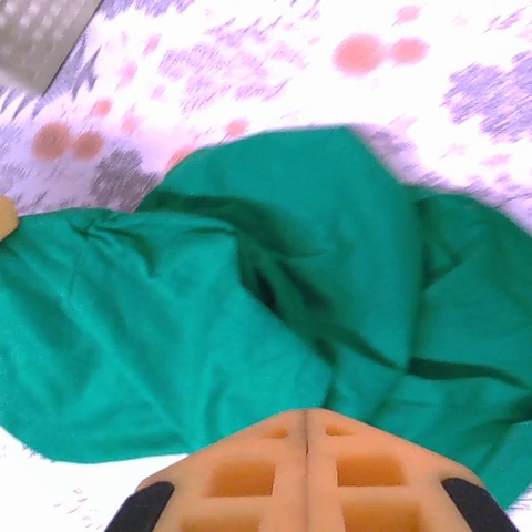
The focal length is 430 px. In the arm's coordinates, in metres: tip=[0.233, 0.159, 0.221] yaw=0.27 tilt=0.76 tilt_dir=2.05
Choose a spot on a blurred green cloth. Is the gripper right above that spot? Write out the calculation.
Blurred green cloth: at (308, 266)
Going straight down, the gripper lands at: (362, 411)
Error right in the image ≈ -0.032 m
Error up in the image ≈ 0.095 m
Image right, in the arm's axes = (cos(yaw), sin(yaw)) = (cos(0.27), sin(0.27)) = (0.964, 0.267)
Image up, in the arm's axes = (-sin(yaw), cos(yaw)) = (-0.267, 0.964)
Move = error right × image right + error up × image up = -0.032 × (0.964, 0.267) + 0.095 × (-0.267, 0.964) = (-0.056, 0.083) m
Goal = tip + move = (0.233, 0.159) + (-0.056, 0.083) = (0.177, 0.242) m
Distance to move = √((-0.056)² + 0.083²) = 0.100 m
Lined up (within 0.02 m)? 0.100 ≥ 0.02, so no
